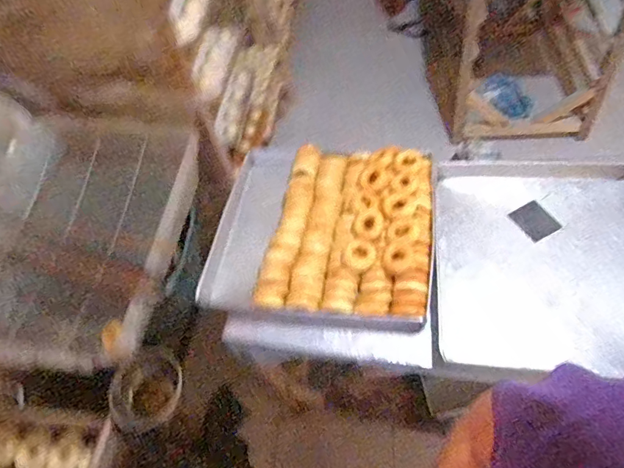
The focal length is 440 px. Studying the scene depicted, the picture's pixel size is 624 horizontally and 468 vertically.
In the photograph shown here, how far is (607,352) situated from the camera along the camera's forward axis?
849 millimetres

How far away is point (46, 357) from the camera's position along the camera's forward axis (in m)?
0.93

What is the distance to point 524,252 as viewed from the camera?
1004mm

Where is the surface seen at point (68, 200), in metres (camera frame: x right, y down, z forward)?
(-0.650, -0.089, 1.224)

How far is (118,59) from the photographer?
124.3cm

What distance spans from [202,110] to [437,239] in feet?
2.74

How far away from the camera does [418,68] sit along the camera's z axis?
2.50 metres

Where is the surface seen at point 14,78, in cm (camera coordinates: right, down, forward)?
(-79.9, -41.9, 124.1)

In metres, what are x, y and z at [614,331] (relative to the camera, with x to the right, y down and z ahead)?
(0.610, 0.196, 0.868)

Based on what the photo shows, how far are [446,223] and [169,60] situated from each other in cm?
86.9

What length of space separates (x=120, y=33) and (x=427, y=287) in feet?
3.37

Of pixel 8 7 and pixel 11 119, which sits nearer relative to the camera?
pixel 8 7

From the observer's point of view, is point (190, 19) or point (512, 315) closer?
point (512, 315)

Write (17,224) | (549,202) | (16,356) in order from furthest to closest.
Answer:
(17,224) → (549,202) → (16,356)

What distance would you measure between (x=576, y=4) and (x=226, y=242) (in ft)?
6.25

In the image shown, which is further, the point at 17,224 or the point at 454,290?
the point at 17,224

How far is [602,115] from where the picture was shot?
2105mm

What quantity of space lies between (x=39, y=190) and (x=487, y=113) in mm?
1873

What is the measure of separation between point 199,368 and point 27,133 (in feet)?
2.79

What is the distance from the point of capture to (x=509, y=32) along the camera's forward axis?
2181mm

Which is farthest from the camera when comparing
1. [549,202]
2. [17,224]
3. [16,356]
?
[17,224]

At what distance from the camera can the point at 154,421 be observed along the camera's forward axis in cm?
120.9

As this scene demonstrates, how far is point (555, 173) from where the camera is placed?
107.9 cm
